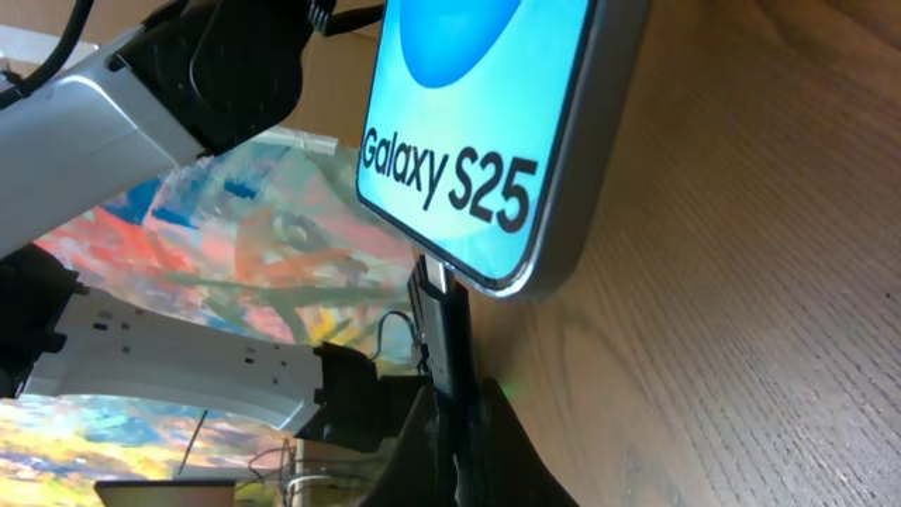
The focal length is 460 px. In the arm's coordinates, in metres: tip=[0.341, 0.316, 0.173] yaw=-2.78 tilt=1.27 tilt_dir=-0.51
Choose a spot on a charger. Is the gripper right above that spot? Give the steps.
Charger: pixel (439, 317)
Where the gripper would land: (894, 431)
Error right in the image: about 0.018 m, after correcting for the viewing angle (in raw pixels, the point is left of the landing spot)
Error up in the image: about 0.016 m
Image right, in the arm's axes = (cos(yaw), sin(yaw)) = (cos(-2.78), sin(-2.78)) = (-0.935, -0.354)
Image up, in the arm's axes = (-sin(yaw), cos(yaw)) = (0.354, -0.935)
Move = error right * image right + error up * image up = 0.018 * (-0.935, -0.354) + 0.016 * (0.354, -0.935) = (-0.011, -0.021) m
Target = tip + move = (0.341, 0.316) + (-0.011, -0.021) = (0.330, 0.295) m
Distance to move = sqrt((-0.011)^2 + (-0.021)^2) = 0.024 m
Lined up (within 0.02 m)? 0.024 >= 0.02, so no
